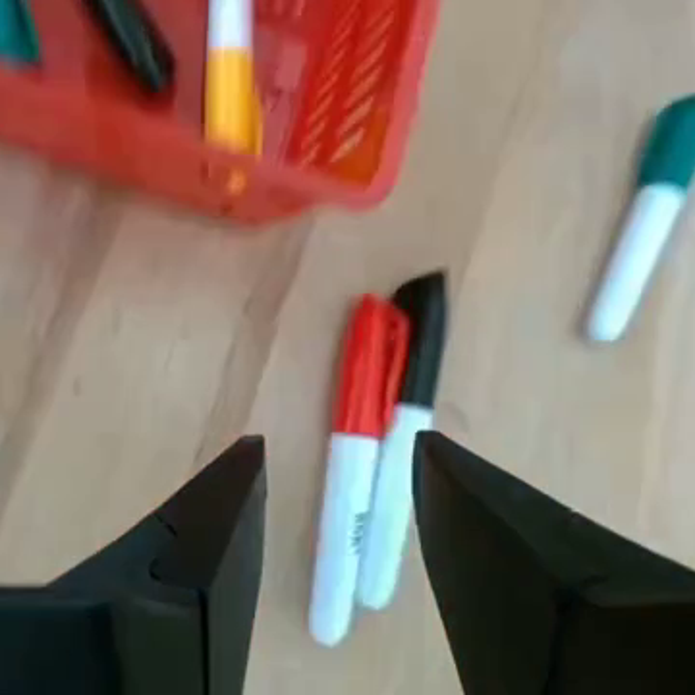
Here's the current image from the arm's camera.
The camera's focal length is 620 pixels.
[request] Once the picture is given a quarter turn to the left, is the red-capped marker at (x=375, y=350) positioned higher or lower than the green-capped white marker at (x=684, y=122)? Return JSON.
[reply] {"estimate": "lower"}
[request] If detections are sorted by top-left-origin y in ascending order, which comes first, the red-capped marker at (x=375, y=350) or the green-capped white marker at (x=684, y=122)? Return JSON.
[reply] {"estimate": "the green-capped white marker"}
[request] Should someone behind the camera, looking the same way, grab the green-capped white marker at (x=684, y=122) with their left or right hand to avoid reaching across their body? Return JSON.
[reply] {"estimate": "right"}
